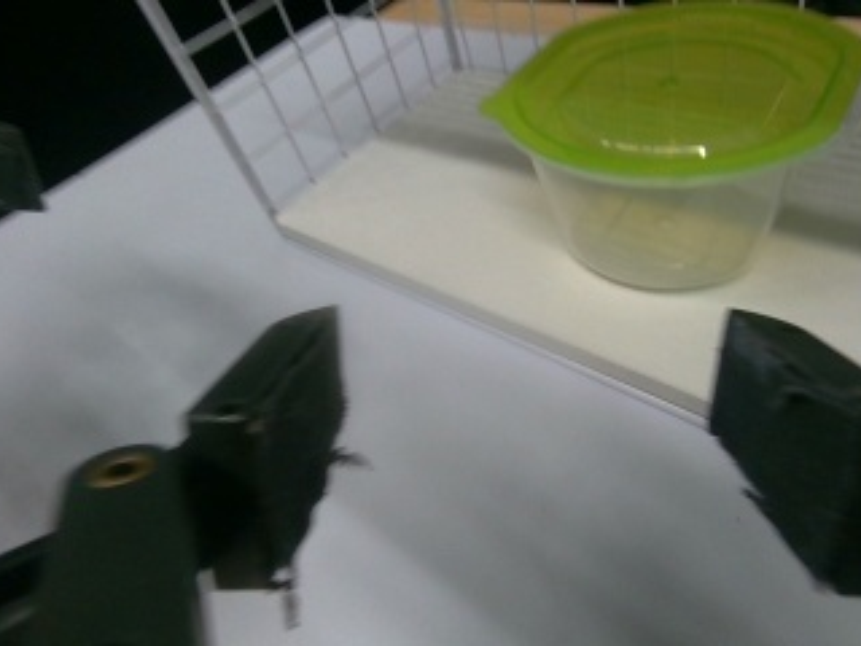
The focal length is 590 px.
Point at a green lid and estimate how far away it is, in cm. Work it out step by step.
Location: (679, 92)
Endpoints: (499, 91), (854, 91)
Size in the image = 854 - 499 = 355 px
True size ≈ 10.2 cm
Distance from the camera = focal length × true size / size in the image = 590 × 10.2 / 355 = 17.0 cm
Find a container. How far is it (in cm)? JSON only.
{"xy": [746, 100], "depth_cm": 17.5}
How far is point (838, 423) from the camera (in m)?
0.07
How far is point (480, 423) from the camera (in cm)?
20.3
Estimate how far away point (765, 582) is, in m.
0.15
